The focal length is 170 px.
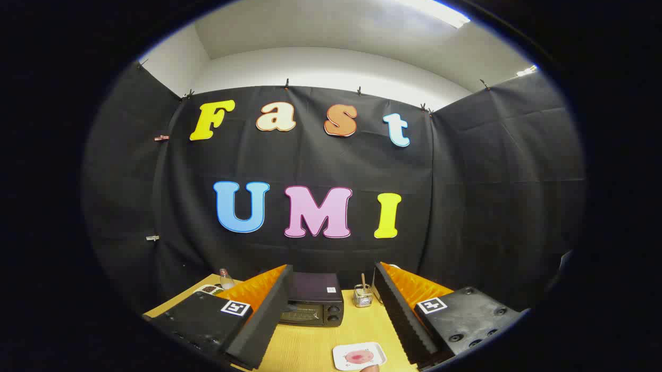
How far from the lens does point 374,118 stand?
92.7cm

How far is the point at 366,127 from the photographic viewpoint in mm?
913

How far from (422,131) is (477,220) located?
737 millimetres

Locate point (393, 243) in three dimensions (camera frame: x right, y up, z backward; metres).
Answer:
(0.355, -0.376, -0.877)

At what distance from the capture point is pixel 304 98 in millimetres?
885

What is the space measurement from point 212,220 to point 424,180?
49.92 inches

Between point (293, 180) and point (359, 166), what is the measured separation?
34.6 centimetres

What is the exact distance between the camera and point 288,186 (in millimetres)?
841

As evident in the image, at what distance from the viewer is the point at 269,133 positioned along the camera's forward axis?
2.776ft

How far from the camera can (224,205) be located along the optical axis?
2.587 feet

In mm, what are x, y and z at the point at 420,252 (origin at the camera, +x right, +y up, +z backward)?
(559, -482, -893)

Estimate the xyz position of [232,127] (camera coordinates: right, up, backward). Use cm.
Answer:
(-57.4, 39.2, -82.0)

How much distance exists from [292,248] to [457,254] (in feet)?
3.088

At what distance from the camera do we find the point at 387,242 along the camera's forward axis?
87.4 cm

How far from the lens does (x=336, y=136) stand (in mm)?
886

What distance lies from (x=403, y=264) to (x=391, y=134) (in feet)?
3.001

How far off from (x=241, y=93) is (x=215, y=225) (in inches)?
37.07

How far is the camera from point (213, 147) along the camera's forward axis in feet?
2.616
